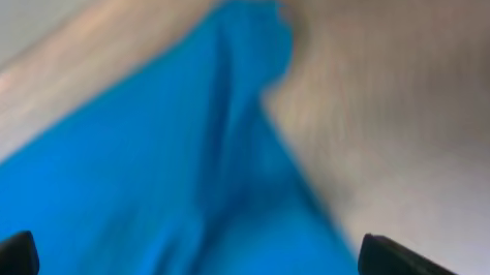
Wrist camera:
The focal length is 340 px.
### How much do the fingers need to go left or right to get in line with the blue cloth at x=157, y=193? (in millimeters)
40 millimeters to the left

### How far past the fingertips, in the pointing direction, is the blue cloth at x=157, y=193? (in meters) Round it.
0.15 meters

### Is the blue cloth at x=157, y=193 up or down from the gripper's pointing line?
down

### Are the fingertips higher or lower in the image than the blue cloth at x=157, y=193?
lower

